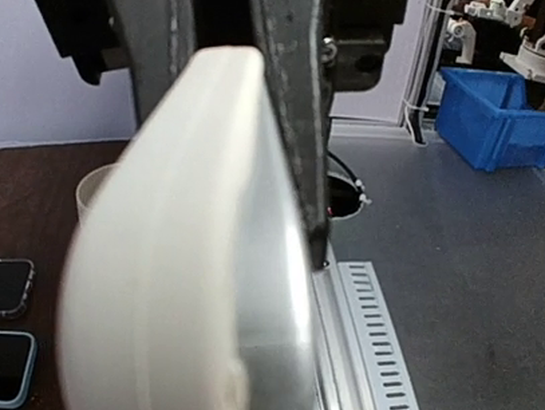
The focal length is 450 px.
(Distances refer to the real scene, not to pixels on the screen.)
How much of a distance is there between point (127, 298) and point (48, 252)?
18.60 inches

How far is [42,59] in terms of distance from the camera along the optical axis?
2.006 ft

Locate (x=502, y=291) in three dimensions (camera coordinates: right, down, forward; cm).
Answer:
(26.6, 9.3, 46.7)

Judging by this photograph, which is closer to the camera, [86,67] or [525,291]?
[86,67]

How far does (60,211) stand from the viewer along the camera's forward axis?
0.51m

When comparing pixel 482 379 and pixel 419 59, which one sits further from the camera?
pixel 419 59

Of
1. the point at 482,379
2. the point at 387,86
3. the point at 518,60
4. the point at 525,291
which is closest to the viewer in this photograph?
the point at 482,379

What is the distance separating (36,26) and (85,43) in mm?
598

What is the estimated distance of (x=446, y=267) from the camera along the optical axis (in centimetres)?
48.9

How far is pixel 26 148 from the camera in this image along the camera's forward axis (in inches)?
24.70

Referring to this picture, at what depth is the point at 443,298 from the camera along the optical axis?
452mm

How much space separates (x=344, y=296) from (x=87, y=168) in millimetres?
389

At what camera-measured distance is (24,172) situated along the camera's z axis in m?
0.58

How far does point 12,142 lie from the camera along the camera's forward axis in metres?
0.69

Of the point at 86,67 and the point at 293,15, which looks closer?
the point at 293,15

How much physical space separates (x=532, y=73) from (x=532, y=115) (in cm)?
59.6

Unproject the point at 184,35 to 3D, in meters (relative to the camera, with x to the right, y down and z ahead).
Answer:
(-0.014, -0.028, 0.070)

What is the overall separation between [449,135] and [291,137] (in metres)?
0.73

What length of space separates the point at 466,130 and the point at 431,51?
0.14 metres

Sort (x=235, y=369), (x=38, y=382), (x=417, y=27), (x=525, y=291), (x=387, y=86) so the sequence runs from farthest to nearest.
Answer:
(x=387, y=86)
(x=417, y=27)
(x=525, y=291)
(x=38, y=382)
(x=235, y=369)

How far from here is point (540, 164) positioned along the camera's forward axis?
0.70 meters

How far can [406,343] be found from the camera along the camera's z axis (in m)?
0.40

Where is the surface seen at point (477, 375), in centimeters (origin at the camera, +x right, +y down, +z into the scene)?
(19.7, 15.6, 37.6)
